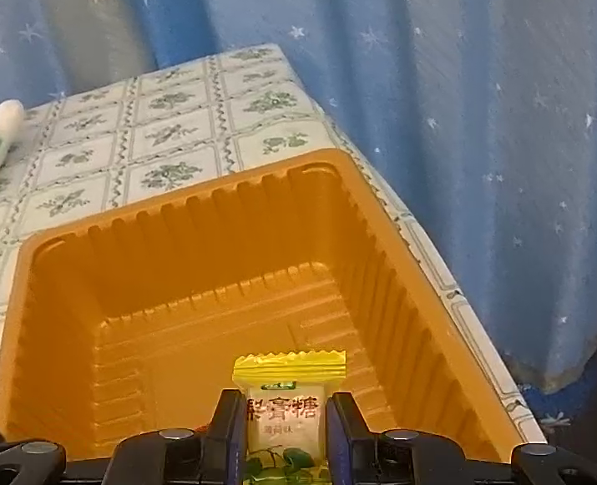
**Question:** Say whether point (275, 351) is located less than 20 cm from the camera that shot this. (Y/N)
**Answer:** N

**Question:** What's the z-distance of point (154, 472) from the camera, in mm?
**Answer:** 83

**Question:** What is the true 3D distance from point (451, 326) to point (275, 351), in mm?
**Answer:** 128

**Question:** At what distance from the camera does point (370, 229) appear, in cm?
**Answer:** 33

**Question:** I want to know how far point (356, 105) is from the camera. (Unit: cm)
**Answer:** 89

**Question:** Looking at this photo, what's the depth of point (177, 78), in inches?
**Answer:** 28

